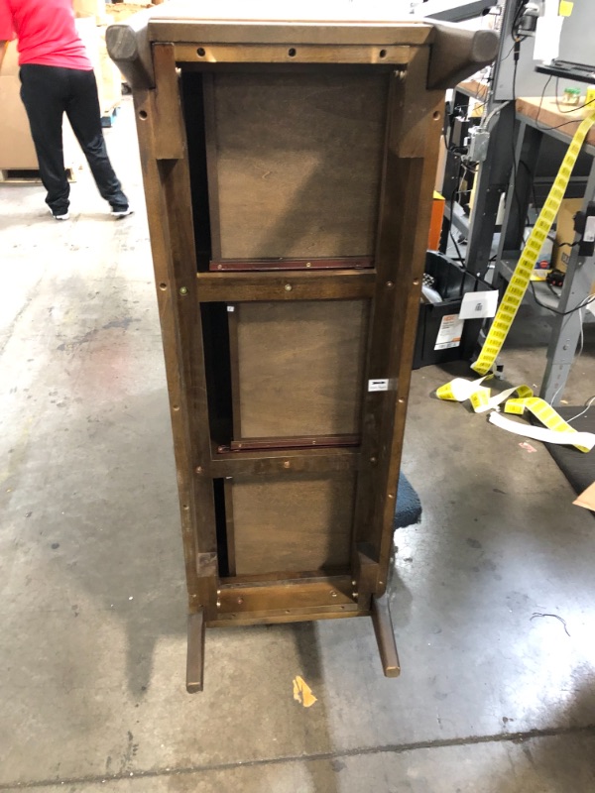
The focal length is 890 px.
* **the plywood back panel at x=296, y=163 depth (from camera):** 1.85 m
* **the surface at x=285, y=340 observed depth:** 2.00 m
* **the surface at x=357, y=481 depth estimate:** 2.16 m
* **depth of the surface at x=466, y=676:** 2.29 m
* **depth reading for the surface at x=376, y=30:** 1.70 m
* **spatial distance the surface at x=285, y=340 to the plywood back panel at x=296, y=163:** 0.39 m
